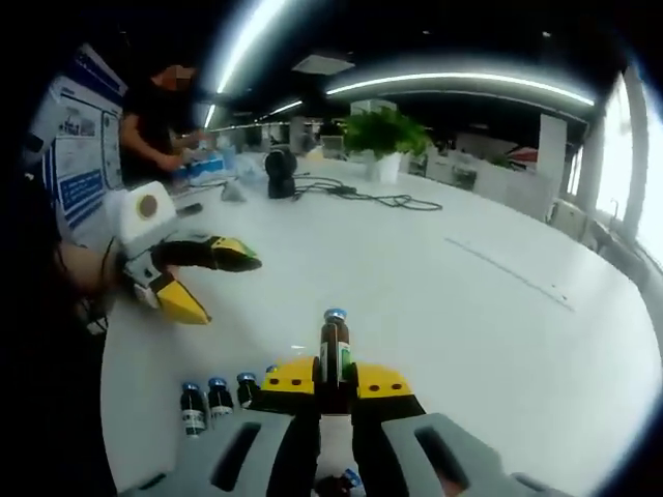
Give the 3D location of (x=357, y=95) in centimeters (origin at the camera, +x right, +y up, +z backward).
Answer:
(31.5, 350.1, -389.8)

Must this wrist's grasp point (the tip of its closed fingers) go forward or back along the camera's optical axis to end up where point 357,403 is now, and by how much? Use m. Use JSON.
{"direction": "back", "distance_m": 0.060}

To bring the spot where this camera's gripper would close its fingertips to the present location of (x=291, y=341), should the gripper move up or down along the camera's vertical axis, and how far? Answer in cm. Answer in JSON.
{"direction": "down", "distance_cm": 2.4}

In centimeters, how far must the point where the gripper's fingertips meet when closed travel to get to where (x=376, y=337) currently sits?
7.2

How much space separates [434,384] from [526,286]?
250mm

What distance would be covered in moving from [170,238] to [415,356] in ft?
0.884

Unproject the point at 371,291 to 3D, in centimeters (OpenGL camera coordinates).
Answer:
(3.3, -4.3, -25.3)

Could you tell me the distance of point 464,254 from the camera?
33.7cm

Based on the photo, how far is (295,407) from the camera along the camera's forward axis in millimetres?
62

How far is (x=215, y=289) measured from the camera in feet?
0.789

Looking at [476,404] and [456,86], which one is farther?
[456,86]

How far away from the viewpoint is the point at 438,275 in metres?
0.282

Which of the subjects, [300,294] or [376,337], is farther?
[300,294]

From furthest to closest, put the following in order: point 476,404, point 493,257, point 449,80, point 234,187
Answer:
point 449,80 > point 234,187 > point 493,257 > point 476,404

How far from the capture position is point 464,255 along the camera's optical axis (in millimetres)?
335

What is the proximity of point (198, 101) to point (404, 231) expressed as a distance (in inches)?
209.42

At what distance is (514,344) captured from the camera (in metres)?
0.170

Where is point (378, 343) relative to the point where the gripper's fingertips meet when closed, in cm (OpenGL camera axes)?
(2.1, -2.5, -6.0)

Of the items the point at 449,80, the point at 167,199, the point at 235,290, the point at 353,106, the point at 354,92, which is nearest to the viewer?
the point at 167,199

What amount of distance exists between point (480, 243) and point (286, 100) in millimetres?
5326

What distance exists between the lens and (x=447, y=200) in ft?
2.108

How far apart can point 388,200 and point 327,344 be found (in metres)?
0.534

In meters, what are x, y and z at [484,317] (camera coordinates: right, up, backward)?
(0.163, -0.073, -0.210)

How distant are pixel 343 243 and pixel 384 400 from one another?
0.967 feet

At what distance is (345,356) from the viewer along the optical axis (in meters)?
0.104

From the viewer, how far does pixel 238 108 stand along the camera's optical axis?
3.699 metres

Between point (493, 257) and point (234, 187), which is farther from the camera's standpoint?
point (234, 187)
